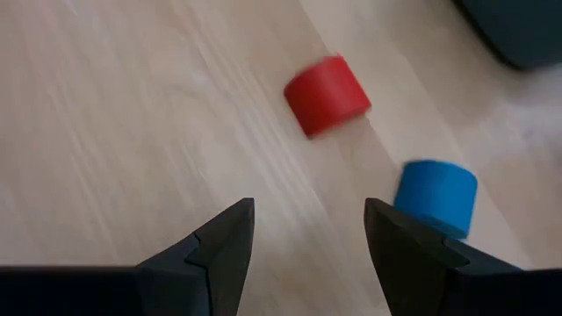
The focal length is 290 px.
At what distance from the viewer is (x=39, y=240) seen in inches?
4.34

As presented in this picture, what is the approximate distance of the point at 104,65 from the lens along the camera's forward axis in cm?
13.5

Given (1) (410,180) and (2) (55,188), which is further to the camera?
(1) (410,180)

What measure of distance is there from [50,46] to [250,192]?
0.382 ft

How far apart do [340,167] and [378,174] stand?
0.021 metres

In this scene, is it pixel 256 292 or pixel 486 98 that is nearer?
pixel 256 292

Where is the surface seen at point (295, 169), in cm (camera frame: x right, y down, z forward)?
(0.7, 0.5, 14.0)

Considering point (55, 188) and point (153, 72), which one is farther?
point (153, 72)

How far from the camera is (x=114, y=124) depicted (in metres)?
0.128

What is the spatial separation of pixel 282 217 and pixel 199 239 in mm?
65

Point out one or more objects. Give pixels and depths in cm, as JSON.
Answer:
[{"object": "small red cylinder", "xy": [327, 95], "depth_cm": 13.4}]

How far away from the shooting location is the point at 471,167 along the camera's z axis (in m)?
0.163

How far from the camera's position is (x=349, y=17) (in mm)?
175

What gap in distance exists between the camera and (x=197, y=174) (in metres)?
0.130

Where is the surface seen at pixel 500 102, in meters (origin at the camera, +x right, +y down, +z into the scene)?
(0.142, -0.037, 0.182)

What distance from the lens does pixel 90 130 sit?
0.412ft

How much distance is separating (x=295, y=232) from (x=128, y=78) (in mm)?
108

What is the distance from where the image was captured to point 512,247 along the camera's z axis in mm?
153
